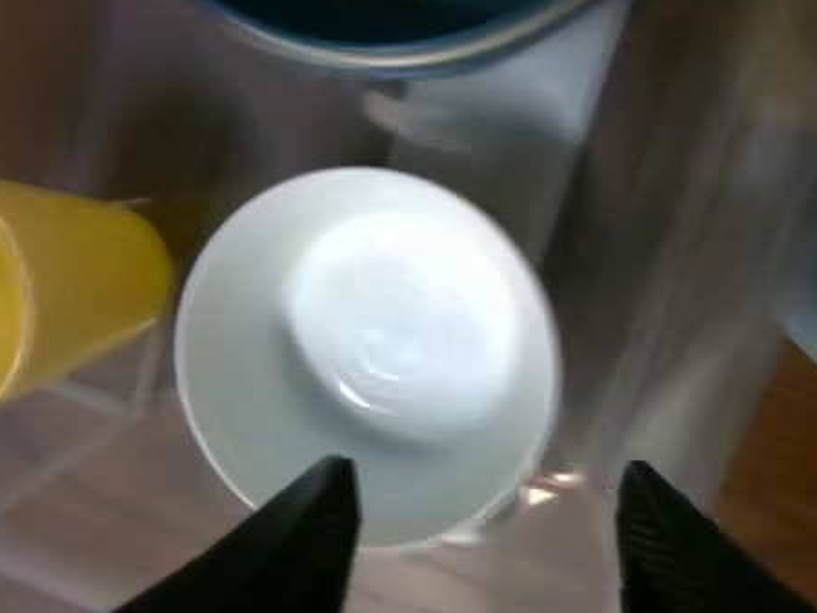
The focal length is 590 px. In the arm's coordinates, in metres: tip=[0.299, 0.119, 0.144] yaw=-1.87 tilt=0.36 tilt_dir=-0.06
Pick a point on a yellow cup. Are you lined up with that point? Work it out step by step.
Yellow cup: at (35, 264)
Spot straight below the gripper: (510, 367)
Offset right in the picture ≈ -0.137 m
Offset up in the picture ≈ 0.036 m
Picture right, in the arm's axes = (cos(yaw), sin(yaw)) = (cos(-1.87), sin(-1.87)) = (-0.295, -0.956)
Picture up, in the arm's axes = (-sin(yaw), cos(yaw)) = (0.956, -0.295)
Move = offset right * picture right + offset up * picture up = -0.137 * (-0.295, -0.956) + 0.036 * (0.956, -0.295) = (0.075, 0.120) m
Goal = tip + move = (0.299, 0.119) + (0.075, 0.120) = (0.374, 0.239) m
Length of the move = sqrt(0.075^2 + 0.120^2) = 0.142 m
Lined up (within 0.02 m)? 0.142 >= 0.02, so no
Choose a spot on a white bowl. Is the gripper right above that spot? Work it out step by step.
White bowl: at (366, 341)
Spot straight below the gripper: (510, 367)
Offset right in the picture ≈ -0.058 m
Offset up in the picture ≈ 0.004 m
Picture right, in the arm's axes = (cos(yaw), sin(yaw)) = (cos(-1.87), sin(-1.87)) = (-0.295, -0.956)
Picture up, in the arm's axes = (-sin(yaw), cos(yaw)) = (0.956, -0.295)
Move = offset right * picture right + offset up * picture up = -0.058 * (-0.295, -0.956) + 0.004 * (0.956, -0.295) = (0.021, 0.054) m
Goal = tip + move = (0.299, 0.119) + (0.021, 0.054) = (0.320, 0.173) m
Length of the move = sqrt(0.021^2 + 0.054^2) = 0.058 m
Lined up (within 0.02 m)? 0.058 >= 0.02, so no
